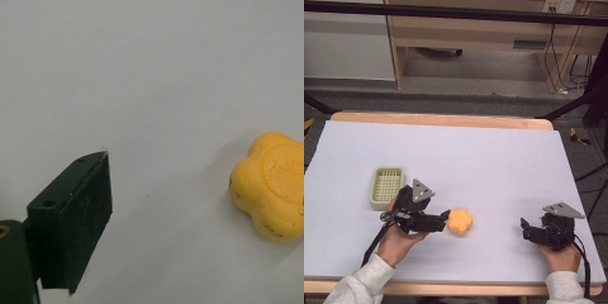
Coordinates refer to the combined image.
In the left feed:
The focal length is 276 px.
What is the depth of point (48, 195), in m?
0.070
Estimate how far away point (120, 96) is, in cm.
22.6
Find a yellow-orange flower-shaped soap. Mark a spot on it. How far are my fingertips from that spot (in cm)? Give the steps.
Where the fingertips would meet: pixel (203, 170), depth: about 11.4 cm
Yellow-orange flower-shaped soap: pixel (275, 186), depth: about 14.7 cm
Ahead = object depth - fingertip depth = 14.7 - 11.4 = 3.3 cm
Right of the fingertips: about 4.2 cm
Down from the fingertips: about 1.1 cm
Total distance = sqrt(ahead^2 + right^2 + down^2) = sqrt(3.3^2 + 4.2^2 + 1.1^2) = 5.5 cm
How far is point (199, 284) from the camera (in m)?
0.153
